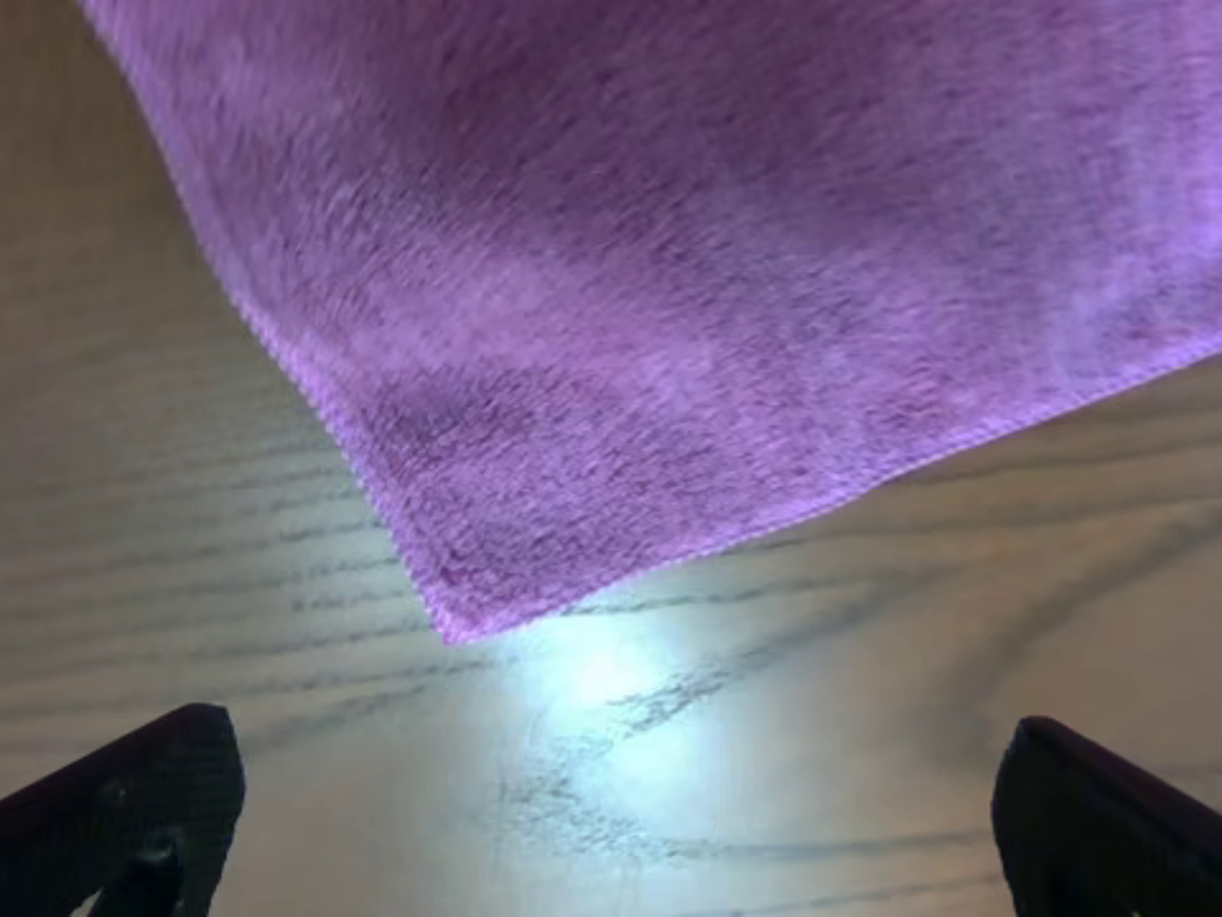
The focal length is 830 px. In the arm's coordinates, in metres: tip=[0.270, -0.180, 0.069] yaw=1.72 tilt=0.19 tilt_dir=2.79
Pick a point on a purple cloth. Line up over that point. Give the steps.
Purple cloth: at (670, 258)
Going straight down, the gripper lands at: (573, 523)
Error right in the picture ~ 0.018 m
Error up in the picture ~ 0.052 m
Picture right, in the arm's axes = (cos(yaw), sin(yaw)) = (cos(1.72), sin(1.72)) = (-0.149, 0.989)
Picture up, in the arm's axes = (-sin(yaw), cos(yaw)) = (-0.989, -0.149)
Move = error right * picture right + error up * picture up = 0.018 * (-0.149, 0.989) + 0.052 * (-0.989, -0.149) = (-0.054, 0.010) m
New position = tip + move = (0.270, -0.180) + (-0.054, 0.010) = (0.216, -0.170) m
Length of the move = sqrt((-0.054)**2 + 0.010**2) = 0.055 m
Lined up already (within 0.02 m)? 0.055 >= 0.02, so no
